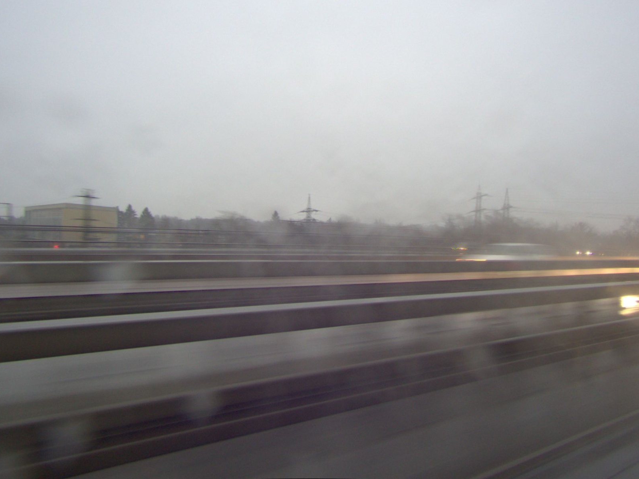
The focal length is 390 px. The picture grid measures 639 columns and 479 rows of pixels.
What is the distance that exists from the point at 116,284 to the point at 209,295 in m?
0.97

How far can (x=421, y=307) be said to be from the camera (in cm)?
322

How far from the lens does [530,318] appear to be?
6228mm

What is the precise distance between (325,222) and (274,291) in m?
20.8

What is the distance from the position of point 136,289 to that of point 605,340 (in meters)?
4.77

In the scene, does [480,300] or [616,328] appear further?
[616,328]

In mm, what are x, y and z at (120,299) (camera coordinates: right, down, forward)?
(-1766, 509, 3442)

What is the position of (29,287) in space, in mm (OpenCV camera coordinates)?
(-2323, 371, 3099)

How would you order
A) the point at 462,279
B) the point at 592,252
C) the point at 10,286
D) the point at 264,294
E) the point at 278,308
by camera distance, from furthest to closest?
the point at 592,252 → the point at 462,279 → the point at 278,308 → the point at 264,294 → the point at 10,286

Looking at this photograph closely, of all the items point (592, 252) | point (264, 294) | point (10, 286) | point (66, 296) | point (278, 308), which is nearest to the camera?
point (10, 286)

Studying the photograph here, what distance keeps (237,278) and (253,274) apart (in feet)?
0.51

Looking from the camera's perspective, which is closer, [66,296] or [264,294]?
[66,296]

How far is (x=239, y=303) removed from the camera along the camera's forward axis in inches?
166

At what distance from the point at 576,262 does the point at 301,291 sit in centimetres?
531

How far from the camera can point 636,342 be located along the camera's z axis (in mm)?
5412

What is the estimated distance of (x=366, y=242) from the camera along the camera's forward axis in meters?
22.1

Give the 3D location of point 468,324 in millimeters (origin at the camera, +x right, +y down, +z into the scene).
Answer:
(2061, 1133, 5497)

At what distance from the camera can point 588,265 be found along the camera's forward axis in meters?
7.27

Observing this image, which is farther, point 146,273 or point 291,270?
point 291,270

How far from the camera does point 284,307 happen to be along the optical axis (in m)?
4.44

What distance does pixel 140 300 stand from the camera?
3.69 meters

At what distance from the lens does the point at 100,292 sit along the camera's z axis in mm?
3232

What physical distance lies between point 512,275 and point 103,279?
6.27 meters
